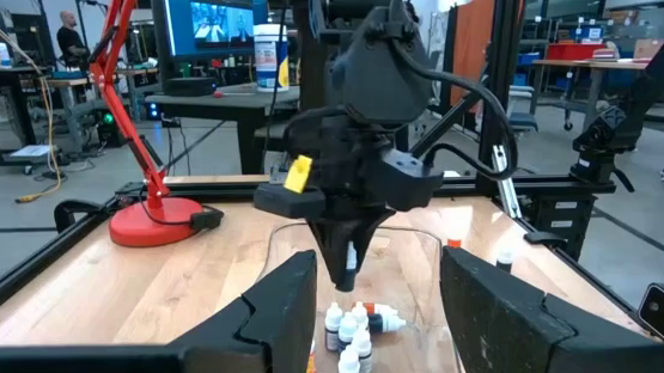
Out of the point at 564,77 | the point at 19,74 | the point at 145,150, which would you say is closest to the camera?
the point at 145,150

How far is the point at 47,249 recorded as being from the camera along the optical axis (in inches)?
21.68

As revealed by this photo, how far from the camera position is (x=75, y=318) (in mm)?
427

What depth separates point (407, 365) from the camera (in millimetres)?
359

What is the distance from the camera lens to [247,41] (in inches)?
57.12

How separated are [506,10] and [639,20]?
5282 mm

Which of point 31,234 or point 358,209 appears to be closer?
point 358,209

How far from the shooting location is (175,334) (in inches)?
15.92

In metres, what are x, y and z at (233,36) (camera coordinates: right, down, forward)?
(-0.343, -0.526, 1.367)

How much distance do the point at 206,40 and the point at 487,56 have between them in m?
0.888

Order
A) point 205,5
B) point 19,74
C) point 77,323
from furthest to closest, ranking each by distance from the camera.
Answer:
point 19,74 → point 205,5 → point 77,323

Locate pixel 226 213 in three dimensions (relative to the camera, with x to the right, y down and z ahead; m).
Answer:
(-0.189, 0.049, 0.700)

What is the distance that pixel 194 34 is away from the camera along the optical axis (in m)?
1.185

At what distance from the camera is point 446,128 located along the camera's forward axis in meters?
0.730

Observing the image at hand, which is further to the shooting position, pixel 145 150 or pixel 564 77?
pixel 564 77

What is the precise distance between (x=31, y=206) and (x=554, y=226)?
10.996 feet

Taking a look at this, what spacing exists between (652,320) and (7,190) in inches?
159.72

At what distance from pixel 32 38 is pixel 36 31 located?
7.5 centimetres

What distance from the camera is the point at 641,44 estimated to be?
3.534 m

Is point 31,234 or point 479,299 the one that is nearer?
point 479,299

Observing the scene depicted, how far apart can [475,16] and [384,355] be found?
391.9 centimetres

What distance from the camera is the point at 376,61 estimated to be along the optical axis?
257mm

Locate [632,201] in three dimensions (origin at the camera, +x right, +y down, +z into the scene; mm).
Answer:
(2333, 117, 2932)
